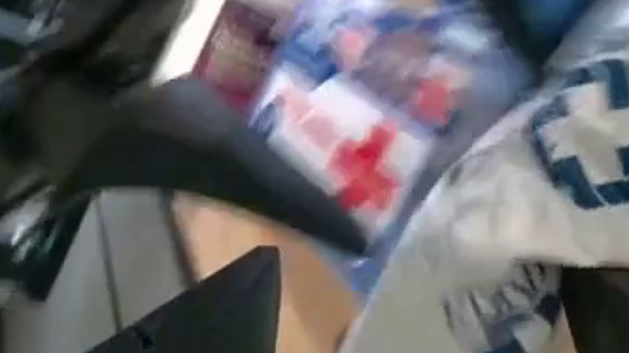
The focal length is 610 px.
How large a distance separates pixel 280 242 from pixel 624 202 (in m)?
0.26

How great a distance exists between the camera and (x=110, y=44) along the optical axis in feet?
0.47

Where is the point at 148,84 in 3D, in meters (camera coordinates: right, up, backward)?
(-0.042, 0.024, -0.163)

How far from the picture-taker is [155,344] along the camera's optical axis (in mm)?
70

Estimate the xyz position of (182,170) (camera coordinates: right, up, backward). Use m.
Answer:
(-0.030, 0.001, -0.146)

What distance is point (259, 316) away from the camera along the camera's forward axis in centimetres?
9.1

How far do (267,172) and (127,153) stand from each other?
0.108 ft

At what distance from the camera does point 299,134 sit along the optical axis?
0.932 ft

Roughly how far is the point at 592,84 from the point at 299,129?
0.19 m

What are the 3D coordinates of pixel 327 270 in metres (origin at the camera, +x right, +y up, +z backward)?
(0.007, -0.046, -0.302)

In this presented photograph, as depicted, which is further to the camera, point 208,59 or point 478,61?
point 208,59

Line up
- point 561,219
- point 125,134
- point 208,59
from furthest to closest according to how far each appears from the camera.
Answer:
point 208,59
point 125,134
point 561,219

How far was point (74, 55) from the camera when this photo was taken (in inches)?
5.71

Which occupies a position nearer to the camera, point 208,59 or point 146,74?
point 146,74

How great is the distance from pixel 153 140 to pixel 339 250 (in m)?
0.05

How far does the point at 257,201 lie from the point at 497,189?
6.8cm

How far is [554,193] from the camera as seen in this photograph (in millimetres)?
99

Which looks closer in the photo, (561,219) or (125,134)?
(561,219)

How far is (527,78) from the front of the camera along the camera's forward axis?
14.6 centimetres

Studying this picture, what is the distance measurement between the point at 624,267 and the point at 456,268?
2.7 cm

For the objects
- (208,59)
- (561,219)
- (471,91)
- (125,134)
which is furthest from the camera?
(208,59)

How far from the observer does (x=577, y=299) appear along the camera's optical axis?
97mm

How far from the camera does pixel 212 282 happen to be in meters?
0.09
